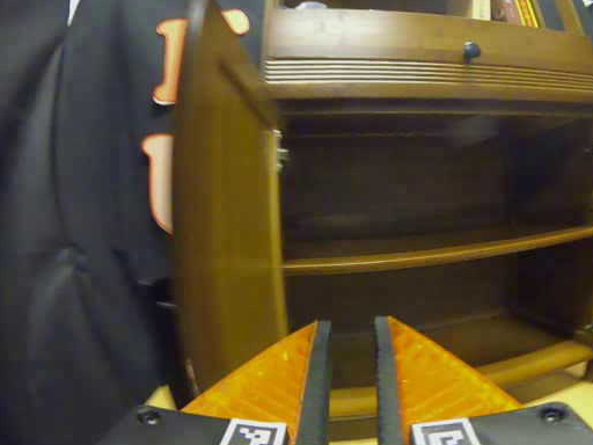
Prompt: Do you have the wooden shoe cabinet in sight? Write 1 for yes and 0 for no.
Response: 1

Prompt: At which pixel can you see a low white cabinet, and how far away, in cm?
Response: Not visible.

